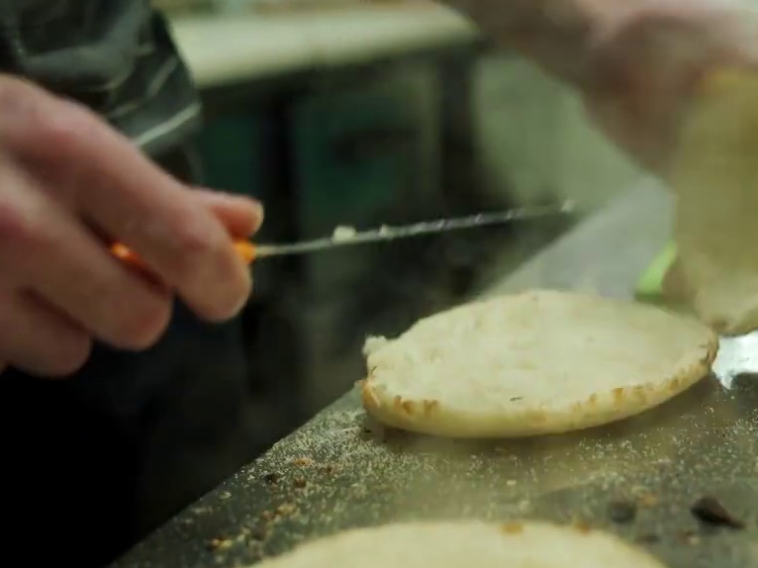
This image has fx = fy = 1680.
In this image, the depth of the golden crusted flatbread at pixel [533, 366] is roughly 64.7 centimeters.
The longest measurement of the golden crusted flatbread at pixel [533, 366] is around 13.6 centimeters.
